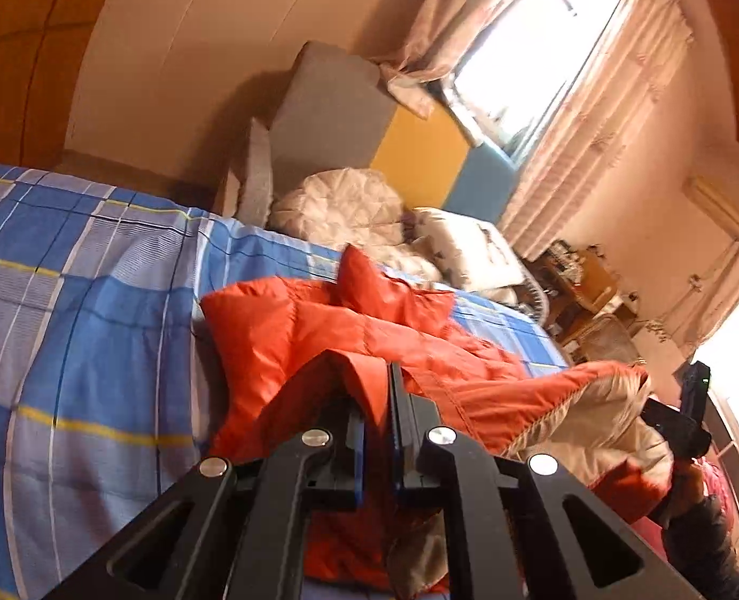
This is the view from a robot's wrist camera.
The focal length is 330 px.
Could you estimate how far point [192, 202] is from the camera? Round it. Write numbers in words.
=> One hundred seventeen centimetres
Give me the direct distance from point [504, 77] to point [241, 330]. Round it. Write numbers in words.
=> One hundred sixty-eight centimetres
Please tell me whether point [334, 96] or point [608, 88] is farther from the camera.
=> Point [608, 88]
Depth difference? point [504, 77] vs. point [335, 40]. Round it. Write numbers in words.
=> Twenty-seven centimetres
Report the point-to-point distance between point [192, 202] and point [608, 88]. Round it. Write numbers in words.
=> Two hundred eight centimetres
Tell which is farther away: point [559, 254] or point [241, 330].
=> Point [559, 254]
